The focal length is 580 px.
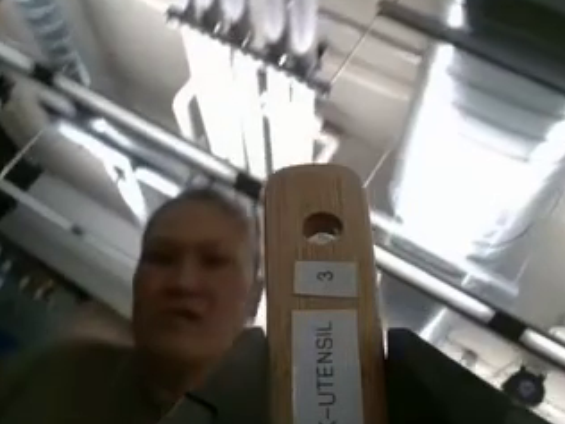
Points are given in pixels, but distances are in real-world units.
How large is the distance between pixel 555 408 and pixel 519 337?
278.3cm

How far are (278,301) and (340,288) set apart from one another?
1.1cm

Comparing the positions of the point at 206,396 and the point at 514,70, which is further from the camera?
the point at 514,70

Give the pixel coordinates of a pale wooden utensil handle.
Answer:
[317,253]

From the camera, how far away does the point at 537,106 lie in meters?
1.865

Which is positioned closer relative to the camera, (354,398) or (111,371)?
(354,398)

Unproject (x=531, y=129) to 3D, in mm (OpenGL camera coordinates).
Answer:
(841, 275, -1957)

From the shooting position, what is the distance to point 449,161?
232.8 centimetres

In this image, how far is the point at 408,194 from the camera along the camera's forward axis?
8.819 feet

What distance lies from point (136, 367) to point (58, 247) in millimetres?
5268

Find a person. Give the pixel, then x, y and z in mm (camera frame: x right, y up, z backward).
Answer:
(192, 288), at (-100, -86, -639)

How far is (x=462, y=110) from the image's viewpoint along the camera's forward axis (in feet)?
6.788

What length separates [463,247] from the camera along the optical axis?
2.768 meters

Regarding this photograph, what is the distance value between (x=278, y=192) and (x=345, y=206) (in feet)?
0.045

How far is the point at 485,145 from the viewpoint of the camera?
2140 mm

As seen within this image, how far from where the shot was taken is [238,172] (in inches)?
106.62

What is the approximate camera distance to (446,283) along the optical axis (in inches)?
97.40

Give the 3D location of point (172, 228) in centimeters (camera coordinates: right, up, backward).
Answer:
(-12.3, -1.9, -65.6)

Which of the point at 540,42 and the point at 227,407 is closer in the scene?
the point at 227,407
